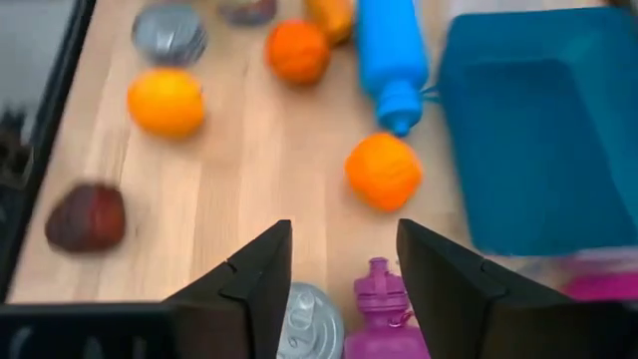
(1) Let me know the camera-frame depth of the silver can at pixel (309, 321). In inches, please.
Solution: ~11.3 inches
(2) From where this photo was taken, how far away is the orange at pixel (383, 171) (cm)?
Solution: ~28.8 centimetres
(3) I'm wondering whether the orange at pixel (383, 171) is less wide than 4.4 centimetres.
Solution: no
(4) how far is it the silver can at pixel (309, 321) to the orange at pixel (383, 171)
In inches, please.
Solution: ~5.9 inches
